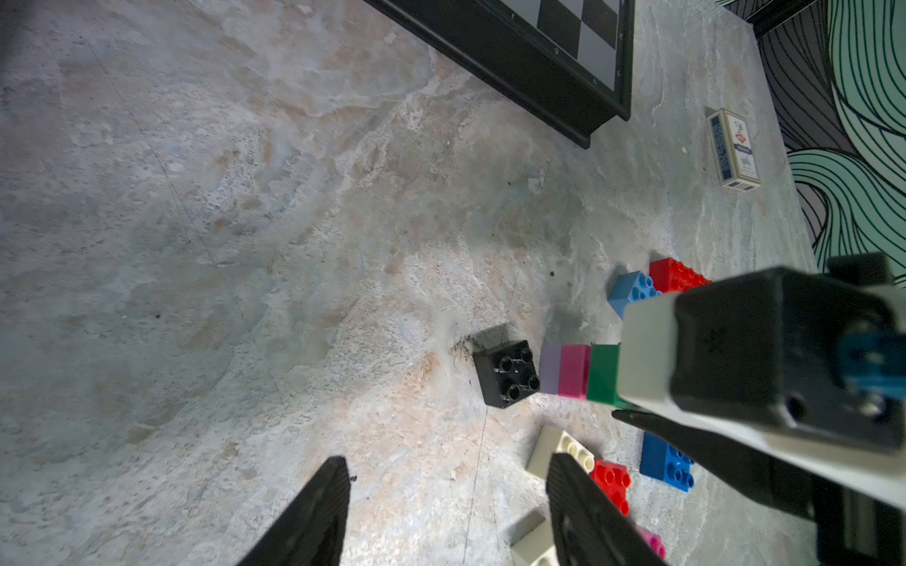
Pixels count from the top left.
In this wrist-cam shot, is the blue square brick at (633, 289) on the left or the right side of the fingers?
right
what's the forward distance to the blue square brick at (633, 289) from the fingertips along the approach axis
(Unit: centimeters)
17.0 cm
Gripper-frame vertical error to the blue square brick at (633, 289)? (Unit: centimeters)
3.1 cm down
